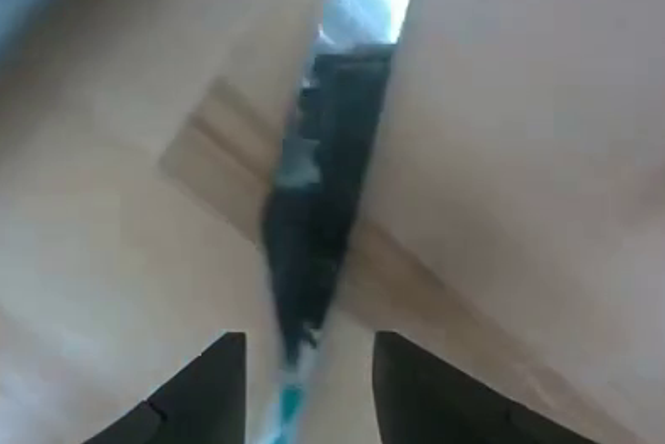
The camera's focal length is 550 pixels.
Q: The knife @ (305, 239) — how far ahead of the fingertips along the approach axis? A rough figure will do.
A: approximately 0.02 meters
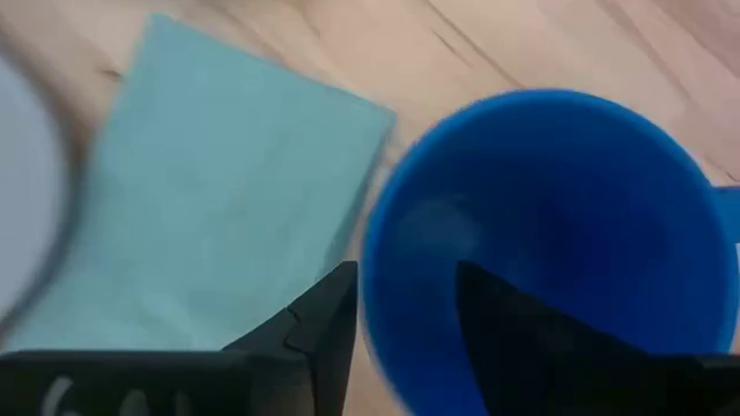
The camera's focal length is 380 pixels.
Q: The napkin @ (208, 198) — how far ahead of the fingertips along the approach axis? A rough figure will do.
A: approximately 0.06 meters
